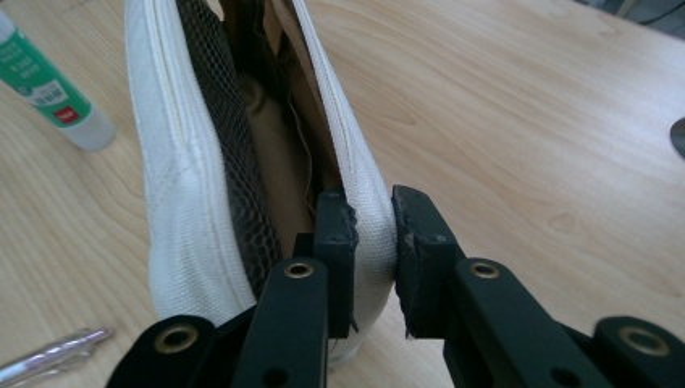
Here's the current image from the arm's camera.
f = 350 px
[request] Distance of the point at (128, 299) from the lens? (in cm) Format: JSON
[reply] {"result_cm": 18.7}
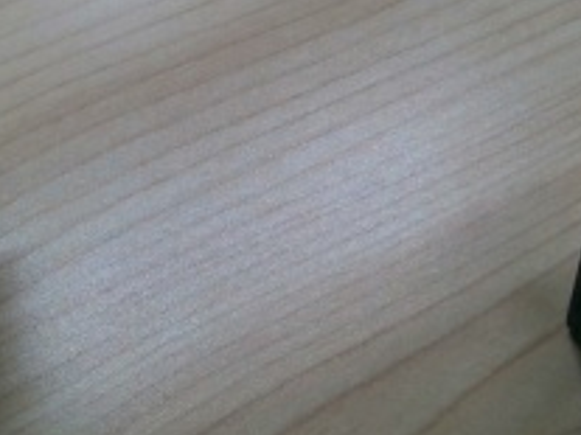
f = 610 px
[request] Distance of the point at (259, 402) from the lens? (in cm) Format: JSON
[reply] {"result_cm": 9.3}
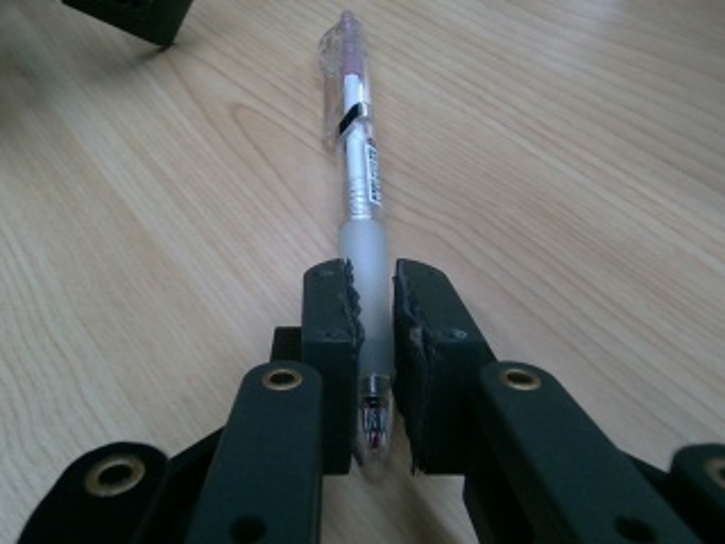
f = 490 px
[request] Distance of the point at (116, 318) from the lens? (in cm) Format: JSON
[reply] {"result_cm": 11.7}
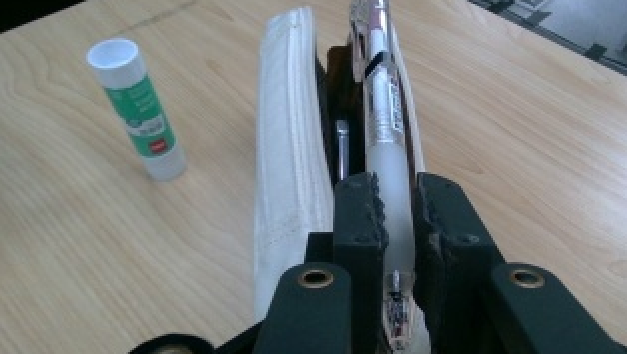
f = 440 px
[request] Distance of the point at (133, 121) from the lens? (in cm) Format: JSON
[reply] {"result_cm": 26.2}
